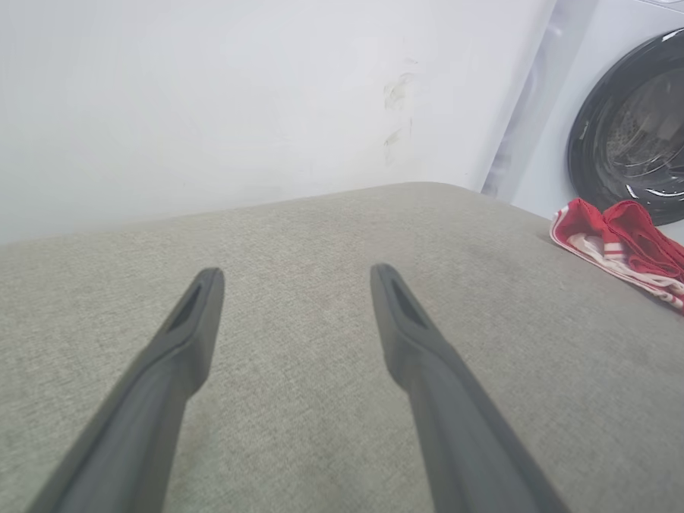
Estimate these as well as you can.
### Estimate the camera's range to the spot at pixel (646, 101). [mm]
897 millimeters.

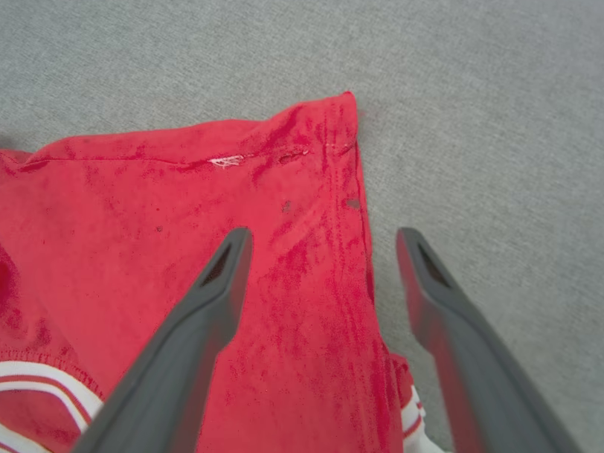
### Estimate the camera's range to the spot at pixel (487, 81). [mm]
222 millimeters.

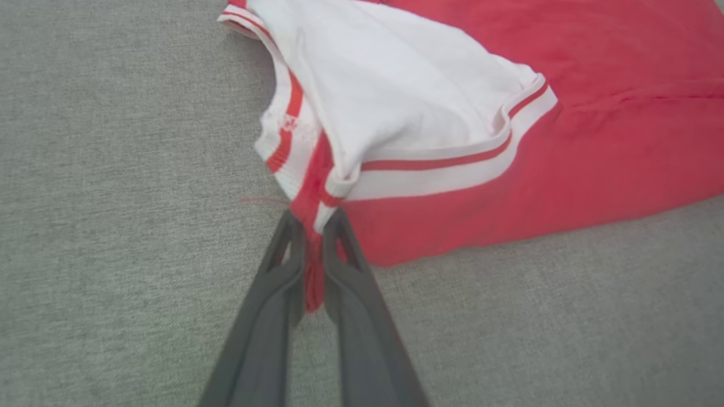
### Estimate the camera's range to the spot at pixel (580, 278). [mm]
182 millimeters.

